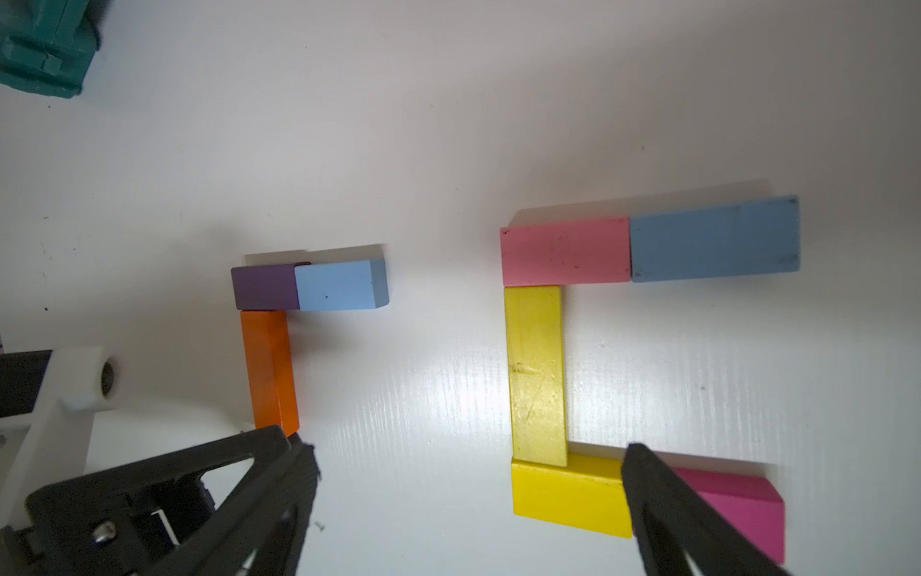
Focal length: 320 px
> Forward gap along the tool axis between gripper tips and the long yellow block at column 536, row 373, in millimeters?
approximately 69 mm
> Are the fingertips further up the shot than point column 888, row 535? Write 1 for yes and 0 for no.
1
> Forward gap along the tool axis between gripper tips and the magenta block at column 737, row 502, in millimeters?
approximately 28 mm
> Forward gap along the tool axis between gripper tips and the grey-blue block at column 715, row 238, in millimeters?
approximately 68 mm
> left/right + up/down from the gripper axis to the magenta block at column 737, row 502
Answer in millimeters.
124 mm right / 60 mm down
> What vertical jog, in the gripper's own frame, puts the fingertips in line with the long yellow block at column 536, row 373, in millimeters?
25 mm down
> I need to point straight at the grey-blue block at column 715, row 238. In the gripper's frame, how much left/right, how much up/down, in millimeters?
106 mm right / 43 mm up
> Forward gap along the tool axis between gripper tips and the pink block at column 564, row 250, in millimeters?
approximately 85 mm
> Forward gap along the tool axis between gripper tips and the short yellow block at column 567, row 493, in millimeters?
approximately 44 mm
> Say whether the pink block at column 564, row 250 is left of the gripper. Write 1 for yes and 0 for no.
0
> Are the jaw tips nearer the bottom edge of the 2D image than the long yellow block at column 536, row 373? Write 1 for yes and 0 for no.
1
